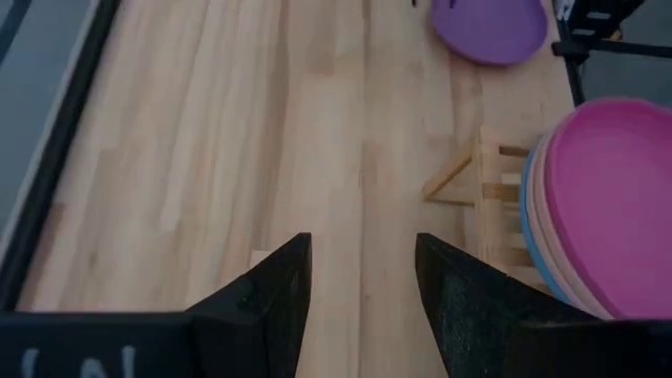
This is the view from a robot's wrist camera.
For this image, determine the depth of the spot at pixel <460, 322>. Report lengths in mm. Roughly 77 mm.
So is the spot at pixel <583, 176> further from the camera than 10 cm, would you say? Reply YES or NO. YES.
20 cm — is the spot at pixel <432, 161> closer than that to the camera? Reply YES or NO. NO.
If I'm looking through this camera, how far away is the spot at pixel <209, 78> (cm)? Roughly 49.6 cm.
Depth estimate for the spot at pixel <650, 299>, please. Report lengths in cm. Roughly 21.2 cm.
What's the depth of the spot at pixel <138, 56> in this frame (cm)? Roughly 49.9 cm.
